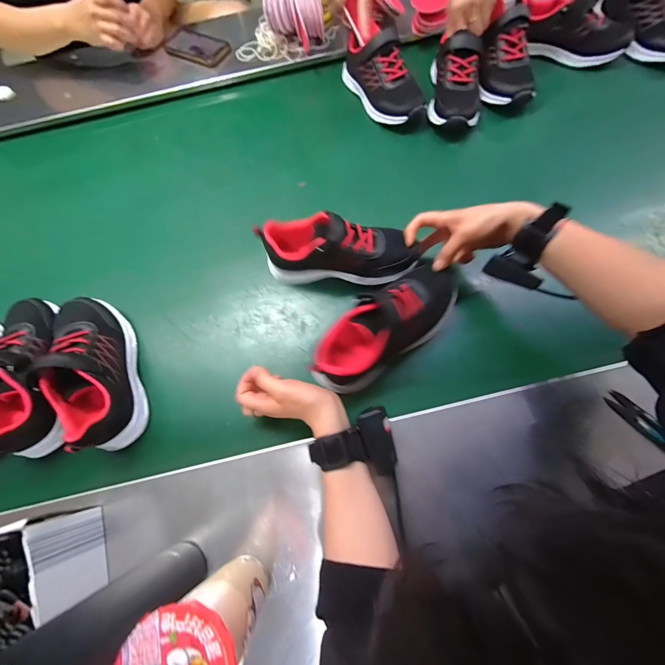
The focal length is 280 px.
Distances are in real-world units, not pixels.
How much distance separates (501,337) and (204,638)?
1.640 feet

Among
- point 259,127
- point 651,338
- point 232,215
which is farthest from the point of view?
point 259,127

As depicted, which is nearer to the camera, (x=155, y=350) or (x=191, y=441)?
(x=191, y=441)

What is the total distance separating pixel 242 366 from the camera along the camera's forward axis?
16.99 inches

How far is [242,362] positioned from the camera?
43.3cm

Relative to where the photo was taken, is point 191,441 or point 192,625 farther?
point 191,441

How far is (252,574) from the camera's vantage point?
29.3cm

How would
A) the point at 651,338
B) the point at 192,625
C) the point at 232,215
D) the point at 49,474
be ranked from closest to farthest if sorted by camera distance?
the point at 192,625, the point at 651,338, the point at 49,474, the point at 232,215

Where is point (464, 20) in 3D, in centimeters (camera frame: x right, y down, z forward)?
(23.7, -55.8, 50.7)

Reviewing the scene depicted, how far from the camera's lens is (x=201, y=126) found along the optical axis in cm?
63.8

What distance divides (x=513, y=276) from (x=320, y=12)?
26.27 inches

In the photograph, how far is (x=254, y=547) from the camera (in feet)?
1.15

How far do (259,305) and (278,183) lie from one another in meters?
0.26

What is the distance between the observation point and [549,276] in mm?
359

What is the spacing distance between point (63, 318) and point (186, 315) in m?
0.17

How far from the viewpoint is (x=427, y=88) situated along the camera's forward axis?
63.5 cm

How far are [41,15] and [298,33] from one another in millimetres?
498

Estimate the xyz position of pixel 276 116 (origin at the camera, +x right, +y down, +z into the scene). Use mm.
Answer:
(-122, -473, 620)

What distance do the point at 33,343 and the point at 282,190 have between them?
18.33 inches

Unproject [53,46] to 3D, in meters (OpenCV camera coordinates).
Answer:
(-0.587, -0.602, 0.597)

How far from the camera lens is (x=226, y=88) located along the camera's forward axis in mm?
678

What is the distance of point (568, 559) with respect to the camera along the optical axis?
0.793 feet

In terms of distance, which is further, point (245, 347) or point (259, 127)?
point (259, 127)
